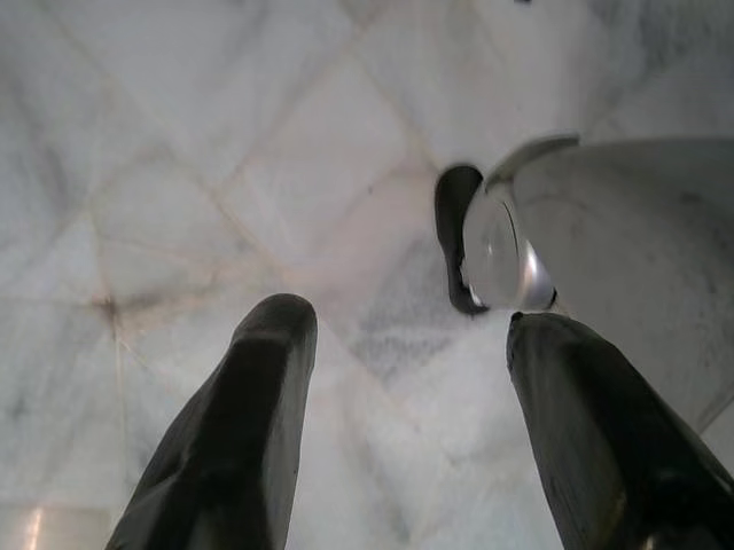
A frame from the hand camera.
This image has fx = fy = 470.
Depth reading at the floor at 207,172? Use a full sentence. From where the picture was taken, the floor at 207,172 is about 617 mm away.
Could you work out the distance between the spot at 393,37 and the floor at 207,172? Use a full sentence. The direct distance between the spot at 393,37 and the floor at 207,172 works out to 298 mm.
Estimate the distance between the camera and the spot at 95,61. Use a full sentence. Relative to the camera, the spot at 95,61 sits at a depth of 601 mm.
Work out how far the spot at 341,112 is from the camera's viewpoint. Use a full sentence. By my estimate, the spot at 341,112 is 594 mm from the camera.
Find the depth of the spot at 498,407. Use a full sentence. Looking through the camera, the spot at 498,407 is about 645 mm away.
what is distance of the spot at 393,37 to the camera
Use a full sentence. From where the picture was taken, the spot at 393,37 is about 577 mm away.
How much distance lies between the spot at 234,142 and the spot at 498,407, point to point? Use a full sentence. A string stretched from the spot at 234,142 to the spot at 498,407 would measure 506 mm.
Can you measure the spot at 30,126 to the spot at 301,28? Use a full sentence. The 3D distance between the spot at 30,126 and the spot at 301,28 comes to 390 mm.
